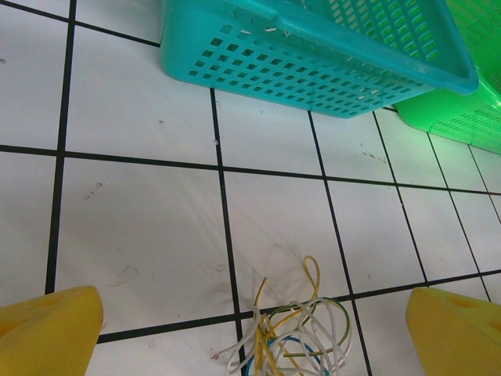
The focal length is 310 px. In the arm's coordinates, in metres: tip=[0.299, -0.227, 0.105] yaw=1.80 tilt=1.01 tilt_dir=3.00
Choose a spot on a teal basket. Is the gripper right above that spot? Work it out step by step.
Teal basket: pixel (313, 74)
Where the gripper would land: (163, 318)
Offset right in the image ≈ 0.069 m
Offset up in the image ≈ 0.159 m
Image right, in the arm's axes = (cos(yaw), sin(yaw)) = (cos(1.80), sin(1.80)) = (-0.227, 0.974)
Image up, in the arm's axes = (-sin(yaw), cos(yaw)) = (-0.974, -0.227)
Move = offset right × image right + offset up × image up = 0.069 × (-0.227, 0.974) + 0.159 × (-0.974, -0.227) = (-0.171, 0.031) m
Goal = tip + move = (0.299, -0.227) + (-0.171, 0.031) = (0.128, -0.196) m
Length of the move = √((-0.171)² + 0.031²) = 0.174 m
Lined up (within 0.02 m)? 0.174 ≥ 0.02, so no
